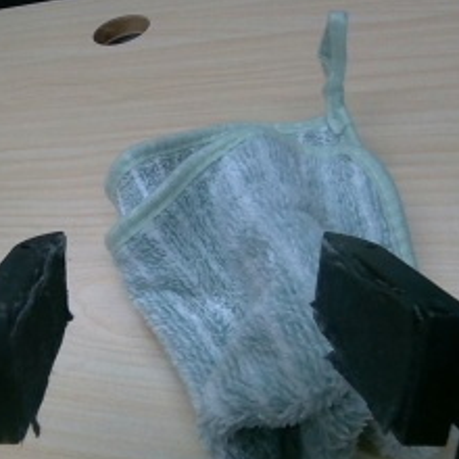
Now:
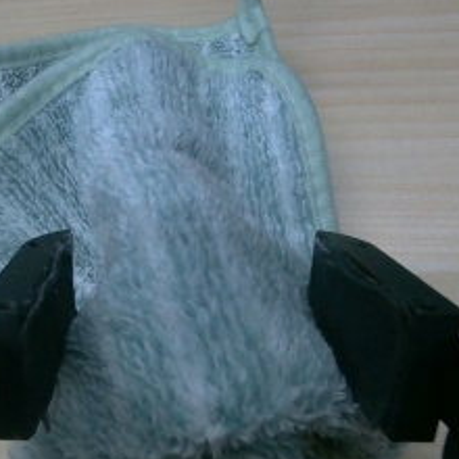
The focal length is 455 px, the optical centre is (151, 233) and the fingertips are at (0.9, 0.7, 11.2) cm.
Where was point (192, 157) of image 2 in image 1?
[311, 215]
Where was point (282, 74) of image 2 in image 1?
[365, 156]
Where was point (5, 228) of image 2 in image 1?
[167, 266]
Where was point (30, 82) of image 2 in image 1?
[180, 164]
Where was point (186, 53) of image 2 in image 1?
[289, 142]
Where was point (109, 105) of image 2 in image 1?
[244, 180]
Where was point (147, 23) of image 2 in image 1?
[249, 117]
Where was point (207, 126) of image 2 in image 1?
[311, 195]
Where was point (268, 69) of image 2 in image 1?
[354, 153]
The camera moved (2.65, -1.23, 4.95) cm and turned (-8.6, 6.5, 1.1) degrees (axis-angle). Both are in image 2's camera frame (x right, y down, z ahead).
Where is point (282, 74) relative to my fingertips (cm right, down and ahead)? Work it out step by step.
Match in image 1: (365, 156)
Lens distortion: small
Corrected for the turn = (365, 156) rotated by (8.6, -6.5, -1.1) degrees = (309, 85)
Parallax in x = 309 - 282 = 27 px
Pixels from centre = 309 - 151 = 158 px
Depth = (focal length * move right - pixels from centre * move ahead) / parallax = (455 * 2.65 - 158 * 4.95) / 27 = (1205.75 - 782.1) / 27 = 423.65 / 27 = 15.7 cm
Right of the camera = (x - centre x) * depth / focal length = (282 - 151) * 15.7 / 455 = 4.5 cm
Down from the camera = (y - centre y) * depth / focal length = (74 - 233) * 15.7 / 455 = -5.5 cm
Offset = (right, down, depth) - fingertips = (4.5, -5.5, 15.7) - (0.9, 0.7, 11.2) = (3.6, -6.2, 4.5) cm
Between the fingers? no
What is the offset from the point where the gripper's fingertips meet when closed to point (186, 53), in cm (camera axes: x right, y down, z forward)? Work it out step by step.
Match in image 1: (289, 142)
Lens distortion: small
Corrected for the turn = (289, 142) rotated by (8.6, -6.5, -1.1) degrees = (236, 70)
Parallax in x = 236 - 186 = 50 px
Pixels from centre = 236 - 151 = 85 px
Depth = (focal length * move right - pixels from centre * move ahead) / parallax = (455 * 2.65 - 85 * 4.95) / 50 = (1205.75 - 420.75) / 50 = 785 / 50 = 15.7 cm
Right of the camera = (x - centre x) * depth / focal length = (186 - 151) * 15.7 / 455 = 1.2 cm
Down from the camera = (y - centre y) * depth / focal length = (53 - 233) * 15.7 / 455 = -6.2 cm
Offset = (right, down, depth) - fingertips = (1.2, -6.2, 15.7) - (0.9, 0.7, 11.2) = (0.3, -6.9, 4.5) cm
Between the fingers? no
